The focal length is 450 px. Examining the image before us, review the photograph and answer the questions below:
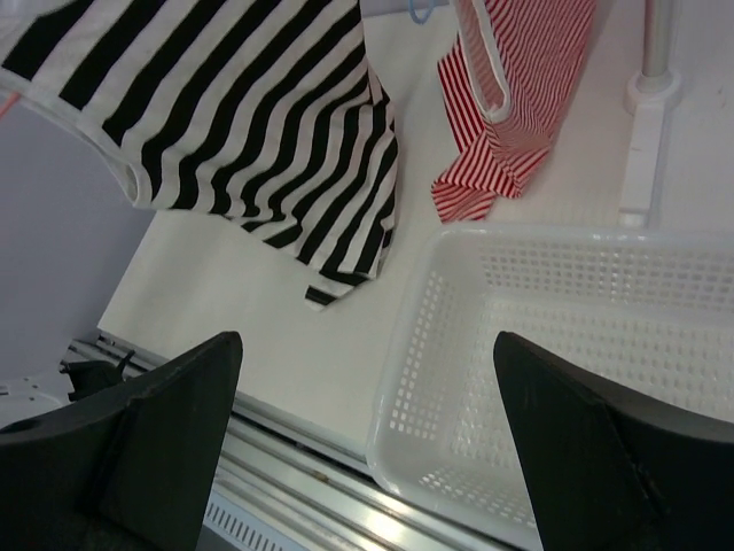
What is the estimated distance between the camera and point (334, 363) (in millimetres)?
578

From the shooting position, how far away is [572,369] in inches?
4.17

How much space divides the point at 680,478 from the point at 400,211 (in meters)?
0.578

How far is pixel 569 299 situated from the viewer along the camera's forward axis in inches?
18.52

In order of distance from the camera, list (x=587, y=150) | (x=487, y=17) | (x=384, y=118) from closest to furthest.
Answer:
(x=487, y=17) < (x=587, y=150) < (x=384, y=118)

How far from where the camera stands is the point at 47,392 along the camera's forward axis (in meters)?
0.522

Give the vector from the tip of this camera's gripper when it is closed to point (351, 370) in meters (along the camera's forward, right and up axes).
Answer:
(0.415, -0.023, -0.093)

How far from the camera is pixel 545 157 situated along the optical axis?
21.76 inches

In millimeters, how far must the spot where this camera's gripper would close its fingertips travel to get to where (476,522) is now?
275

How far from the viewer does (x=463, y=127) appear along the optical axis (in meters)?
0.624

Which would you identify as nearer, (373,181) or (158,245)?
(373,181)

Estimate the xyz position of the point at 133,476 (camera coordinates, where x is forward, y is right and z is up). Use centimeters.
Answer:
(8.2, -4.4, -3.6)

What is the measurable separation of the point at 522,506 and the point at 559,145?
0.412 metres

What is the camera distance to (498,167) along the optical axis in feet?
1.839

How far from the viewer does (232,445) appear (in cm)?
60.1

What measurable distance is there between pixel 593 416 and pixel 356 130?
50.8 centimetres

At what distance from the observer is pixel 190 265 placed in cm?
77.6

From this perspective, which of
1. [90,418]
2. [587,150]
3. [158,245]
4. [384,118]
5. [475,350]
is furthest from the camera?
[158,245]

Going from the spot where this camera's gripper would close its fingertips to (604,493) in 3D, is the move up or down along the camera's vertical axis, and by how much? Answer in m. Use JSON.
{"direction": "down", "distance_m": 0.019}

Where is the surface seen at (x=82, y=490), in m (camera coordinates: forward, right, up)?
(0.068, -0.044, -0.032)

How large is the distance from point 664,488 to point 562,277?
413 millimetres

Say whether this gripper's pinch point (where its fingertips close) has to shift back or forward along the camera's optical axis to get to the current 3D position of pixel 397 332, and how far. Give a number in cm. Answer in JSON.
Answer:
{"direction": "forward", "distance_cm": 28.7}

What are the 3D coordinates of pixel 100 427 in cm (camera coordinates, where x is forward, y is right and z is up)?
(7.3, -4.5, -2.4)

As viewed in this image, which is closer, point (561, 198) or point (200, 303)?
point (561, 198)

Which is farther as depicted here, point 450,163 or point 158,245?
point 158,245

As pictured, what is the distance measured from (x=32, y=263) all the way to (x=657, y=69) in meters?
0.958

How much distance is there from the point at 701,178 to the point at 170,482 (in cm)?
55.9
